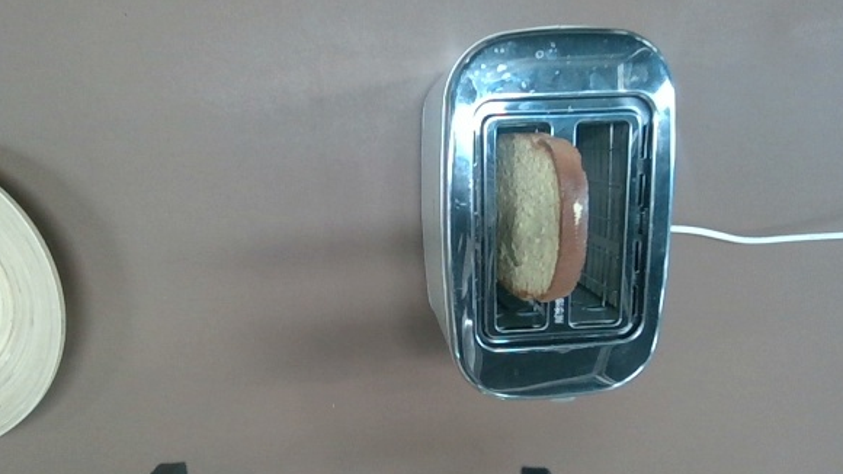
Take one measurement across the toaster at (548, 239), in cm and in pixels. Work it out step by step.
Physical size ≈ 24.7 cm
Endpoints: (548, 28), (548, 397)
Size in the image = 397 − 28 = 369 px
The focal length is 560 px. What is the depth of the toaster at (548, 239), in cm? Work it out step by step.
Depth = focal length × physical size / size in the image = 560 × 24.7 / 369 = 37.5 cm
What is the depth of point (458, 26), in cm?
51.5
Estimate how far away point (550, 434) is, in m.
0.611
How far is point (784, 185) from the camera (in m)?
0.563
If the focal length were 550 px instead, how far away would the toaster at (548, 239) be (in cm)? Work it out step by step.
Depth = focal length × physical size / size in the image = 550 × 24.7 / 369 = 36.8 cm
